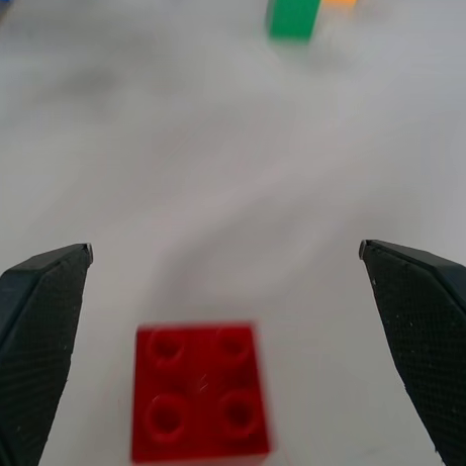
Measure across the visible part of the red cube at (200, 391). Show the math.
True size ~ 3.3 cm
Edges: (134, 395), (261, 389)
Size in the image = sqrt((261 - 134)**2 + (395 - 389)**2) = 127 px
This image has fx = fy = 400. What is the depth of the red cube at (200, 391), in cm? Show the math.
Distance = focal length * true size / size in the image = 400 * 3.3 / 127 = 10.4 cm
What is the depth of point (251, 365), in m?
0.108
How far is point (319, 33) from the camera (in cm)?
32.1
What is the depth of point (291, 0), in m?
0.282
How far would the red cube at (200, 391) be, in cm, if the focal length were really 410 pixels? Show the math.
Distance = focal length * true size / size in the image = 410 * 3.3 / 127 = 10.7 cm
